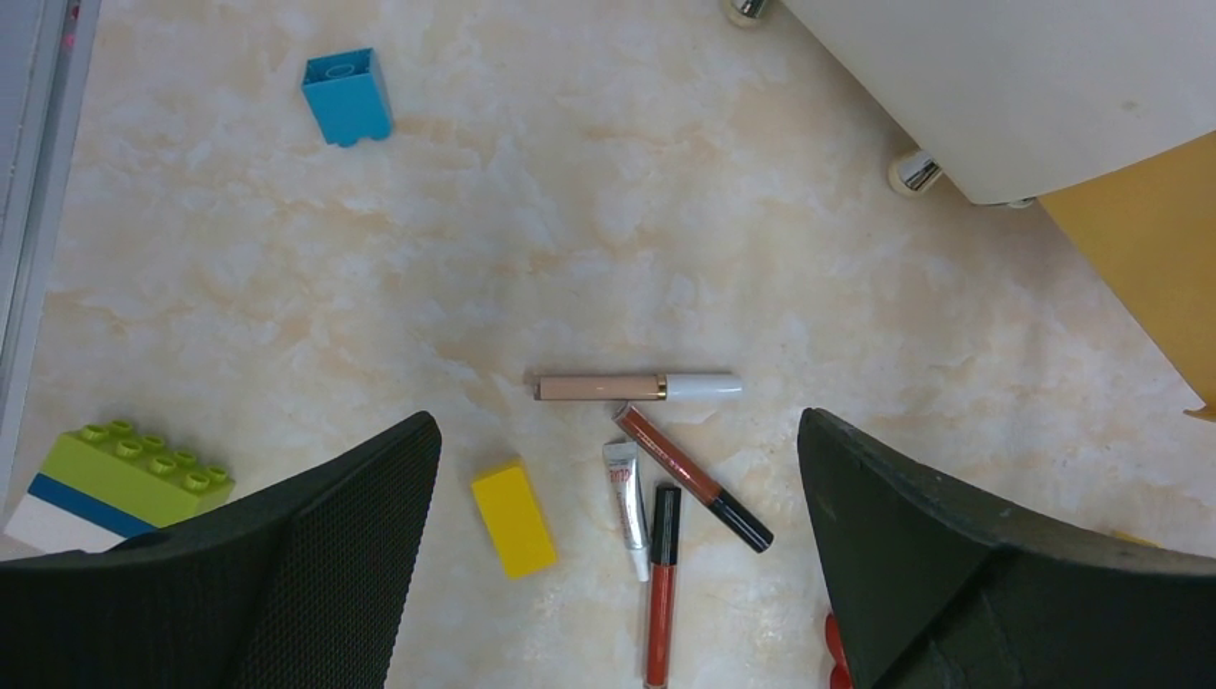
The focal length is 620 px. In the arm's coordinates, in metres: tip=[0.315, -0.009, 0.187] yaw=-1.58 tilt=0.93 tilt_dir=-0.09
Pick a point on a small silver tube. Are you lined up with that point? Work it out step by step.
Small silver tube: at (618, 451)
Going straight down, the gripper lands at: (580, 401)
Gap right in the picture ≈ 0.020 m
Gap up in the picture ≈ -0.025 m
Picture right, in the arm's axes = (cos(yaw), sin(yaw)) = (cos(-1.58), sin(-1.58)) = (-0.009, -1.000)
Picture up, in the arm's axes = (-sin(yaw), cos(yaw)) = (1.000, -0.009)
Move = gap right × picture right + gap up × picture up = 0.020 × (-0.009, -1.000) + (-0.025) × (1.000, -0.009) = (-0.025, -0.020) m
Target = tip + move = (0.315, -0.009) + (-0.025, -0.020) = (0.290, -0.029) m
Length of the move = √((-0.025)² + (-0.020)²) = 0.032 m
Lined up (within 0.02 m)? 0.032 ≥ 0.02, so no
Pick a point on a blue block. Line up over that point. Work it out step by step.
Blue block: at (343, 82)
Going straight down, the gripper lands at: (580, 401)
Gap right in the picture ≈ -0.109 m
Gap up in the picture ≈ 0.143 m
Picture right, in the arm's axes = (cos(yaw), sin(yaw)) = (cos(-1.58), sin(-1.58)) = (-0.009, -1.000)
Picture up, in the arm's axes = (-sin(yaw), cos(yaw)) = (1.000, -0.009)
Move = gap right × picture right + gap up × picture up = -0.109 × (-0.009, -1.000) + 0.143 × (1.000, -0.009) = (0.144, 0.108) m
Target = tip + move = (0.315, -0.009) + (0.144, 0.108) = (0.459, 0.099) m
Length of the move = √(0.144² + 0.108²) = 0.180 m
Already lined up (within 0.02 m)? 0.180 ≥ 0.02, so no
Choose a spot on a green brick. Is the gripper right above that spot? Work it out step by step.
Green brick: at (145, 477)
Going straight down, the gripper lands at: (580, 401)
Gap right in the picture ≈ -0.190 m
Gap up in the picture ≈ -0.033 m
Picture right, in the arm's axes = (cos(yaw), sin(yaw)) = (cos(-1.58), sin(-1.58)) = (-0.009, -1.000)
Picture up, in the arm's axes = (-sin(yaw), cos(yaw)) = (1.000, -0.009)
Move = gap right × picture right + gap up × picture up = -0.190 × (-0.009, -1.000) + (-0.033) × (1.000, -0.009) = (-0.031, 0.190) m
Target = tip + move = (0.315, -0.009) + (-0.031, 0.190) = (0.284, 0.181) m
Length of the move = √((-0.031)² + 0.190²) = 0.193 m
Lined up (within 0.02 m)? 0.193 ≥ 0.02, so no
